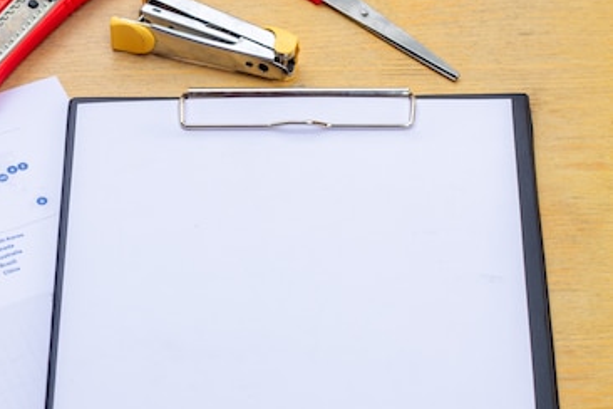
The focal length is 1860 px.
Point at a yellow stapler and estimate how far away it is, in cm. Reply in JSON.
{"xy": [203, 36], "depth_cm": 88.4}
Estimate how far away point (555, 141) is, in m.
0.847
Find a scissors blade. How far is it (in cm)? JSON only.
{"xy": [386, 29], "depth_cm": 89.0}
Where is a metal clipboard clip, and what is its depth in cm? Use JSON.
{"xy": [293, 106], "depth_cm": 85.9}
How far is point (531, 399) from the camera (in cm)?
77.4
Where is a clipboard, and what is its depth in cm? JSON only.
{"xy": [297, 377], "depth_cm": 78.9}
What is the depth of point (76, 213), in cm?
84.1
